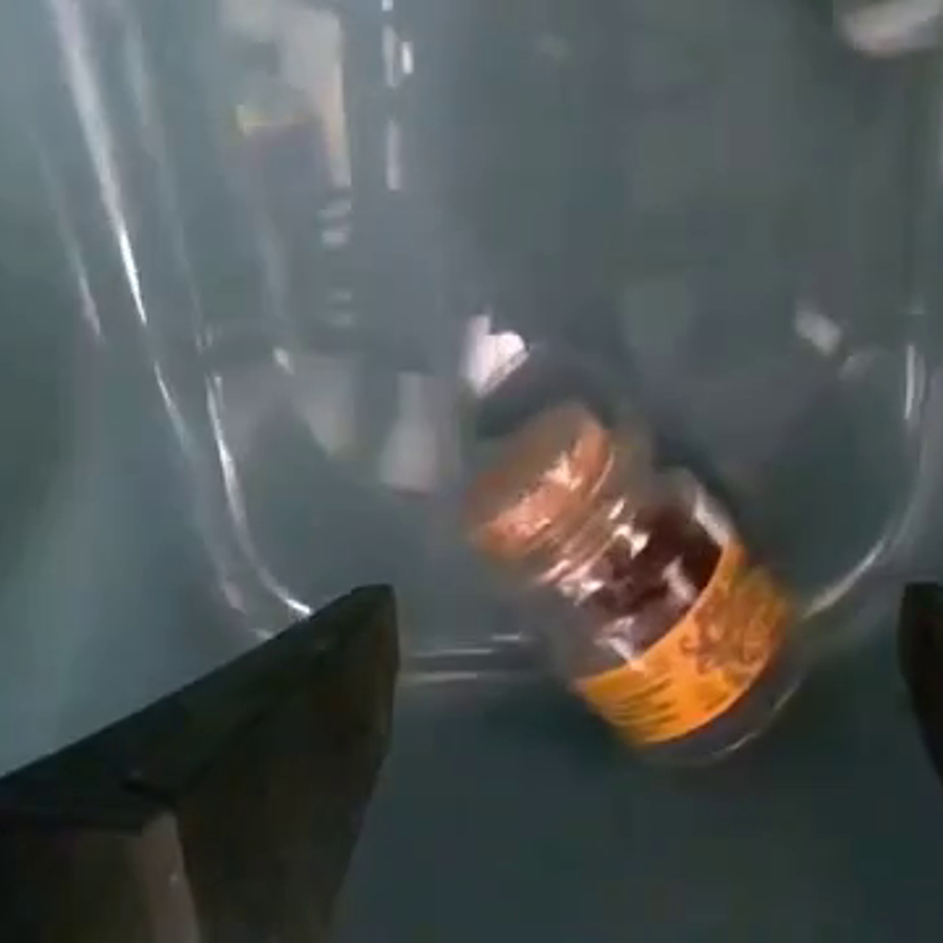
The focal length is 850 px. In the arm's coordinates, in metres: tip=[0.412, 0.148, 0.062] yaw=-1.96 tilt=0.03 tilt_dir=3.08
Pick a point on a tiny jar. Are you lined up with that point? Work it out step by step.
Tiny jar: pixel (624, 601)
Where the gripper would land: (631, 476)
Gap right in the image ~ -0.001 m
Gap up in the image ~ -0.022 m
Image right, in the arm's axes = (cos(yaw), sin(yaw)) = (cos(-1.96), sin(-1.96)) = (-0.379, -0.925)
Image up, in the arm's axes = (-sin(yaw), cos(yaw)) = (0.925, -0.379)
Move = gap right * image right + gap up * image up = -0.001 * (-0.379, -0.925) + (-0.022) * (0.925, -0.379) = (-0.020, 0.009) m
Target = tip + move = (0.412, 0.148) + (-0.020, 0.009) = (0.392, 0.157) m
Distance to move = sqrt((-0.020)**2 + 0.009**2) = 0.022 m
Lined up (within 0.02 m)? 0.022 >= 0.02, so no
